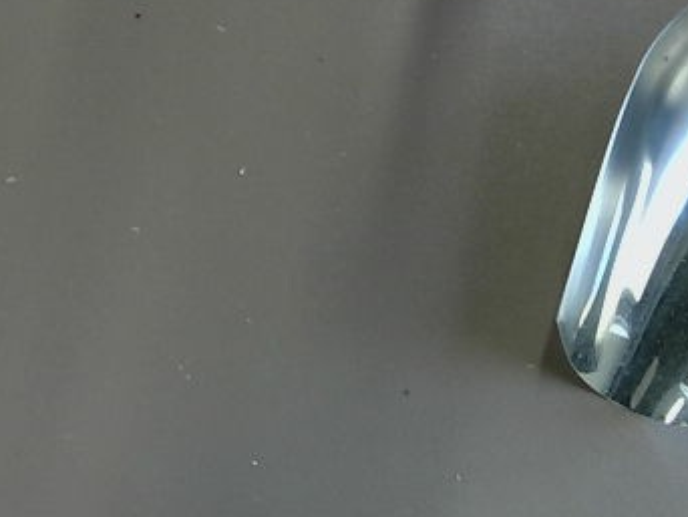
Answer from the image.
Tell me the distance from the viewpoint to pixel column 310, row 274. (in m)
0.325m
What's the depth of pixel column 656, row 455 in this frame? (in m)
0.304m
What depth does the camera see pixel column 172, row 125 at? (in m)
0.338m
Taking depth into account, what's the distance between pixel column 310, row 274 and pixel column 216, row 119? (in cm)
6.6cm
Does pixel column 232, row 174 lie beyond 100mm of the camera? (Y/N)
Y
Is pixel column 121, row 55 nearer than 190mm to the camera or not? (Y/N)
N
